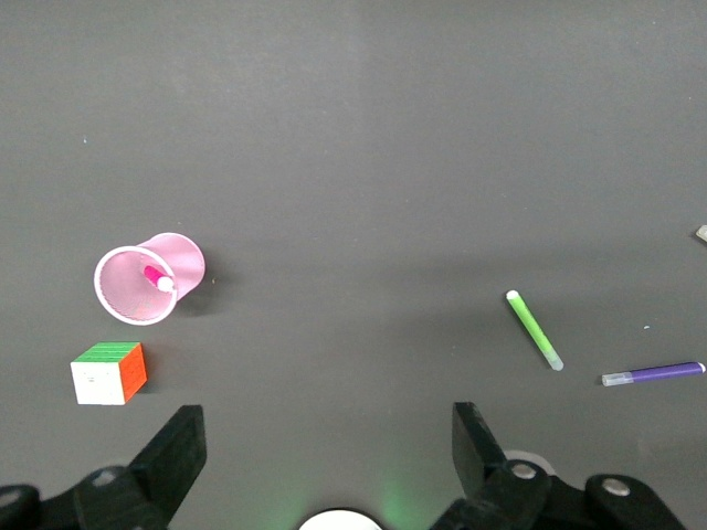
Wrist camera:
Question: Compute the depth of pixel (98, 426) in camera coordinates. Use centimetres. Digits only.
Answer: 61.5

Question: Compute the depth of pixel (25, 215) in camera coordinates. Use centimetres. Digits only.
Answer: 53.6

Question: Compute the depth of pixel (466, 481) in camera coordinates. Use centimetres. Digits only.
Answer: 13.0

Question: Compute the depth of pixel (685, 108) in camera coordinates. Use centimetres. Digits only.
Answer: 49.2

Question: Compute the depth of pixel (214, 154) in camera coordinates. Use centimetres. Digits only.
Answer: 51.4

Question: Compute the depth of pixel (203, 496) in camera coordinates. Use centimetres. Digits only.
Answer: 64.6

